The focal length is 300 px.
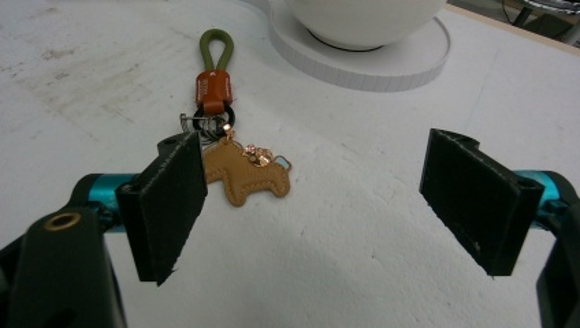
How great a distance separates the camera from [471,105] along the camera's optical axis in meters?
0.233

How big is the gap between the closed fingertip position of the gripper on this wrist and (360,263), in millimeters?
60

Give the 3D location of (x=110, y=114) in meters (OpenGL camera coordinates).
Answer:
(-0.117, 0.032, -0.192)

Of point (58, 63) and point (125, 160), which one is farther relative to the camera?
point (58, 63)

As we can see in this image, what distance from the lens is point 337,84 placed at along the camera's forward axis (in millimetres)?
232

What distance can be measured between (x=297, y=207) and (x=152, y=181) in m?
0.098

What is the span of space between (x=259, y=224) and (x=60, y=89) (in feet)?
0.563

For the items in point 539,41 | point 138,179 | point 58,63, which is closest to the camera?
point 138,179

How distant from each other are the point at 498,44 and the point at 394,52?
0.458ft

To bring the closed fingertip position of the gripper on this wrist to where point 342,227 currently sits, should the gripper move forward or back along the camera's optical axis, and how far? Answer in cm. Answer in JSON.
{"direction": "forward", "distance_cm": 4.5}

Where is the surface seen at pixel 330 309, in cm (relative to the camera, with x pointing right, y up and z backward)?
(1.8, -6.5, -13.2)

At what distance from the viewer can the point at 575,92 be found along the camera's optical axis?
0.259m

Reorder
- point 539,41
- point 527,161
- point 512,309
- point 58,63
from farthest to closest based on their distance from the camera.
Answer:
point 539,41
point 58,63
point 527,161
point 512,309

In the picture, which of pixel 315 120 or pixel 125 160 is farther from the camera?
pixel 315 120

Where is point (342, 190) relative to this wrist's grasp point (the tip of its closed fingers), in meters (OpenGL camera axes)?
(0.022, -0.009, -0.060)

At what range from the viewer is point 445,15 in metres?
0.332

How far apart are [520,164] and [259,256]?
0.184m

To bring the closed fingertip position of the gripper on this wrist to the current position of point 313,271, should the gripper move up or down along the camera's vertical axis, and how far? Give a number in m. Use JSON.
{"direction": "down", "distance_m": 0.045}

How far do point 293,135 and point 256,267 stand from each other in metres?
0.089

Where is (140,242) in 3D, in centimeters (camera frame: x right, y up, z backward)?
(-3.6, -1.9, -7.2)

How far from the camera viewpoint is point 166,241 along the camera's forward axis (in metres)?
0.080

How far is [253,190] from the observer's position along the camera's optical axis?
16.4 centimetres

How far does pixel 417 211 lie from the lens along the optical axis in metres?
0.168

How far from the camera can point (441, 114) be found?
0.733ft

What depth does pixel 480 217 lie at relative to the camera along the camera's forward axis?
82mm

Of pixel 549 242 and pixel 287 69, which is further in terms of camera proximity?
pixel 287 69
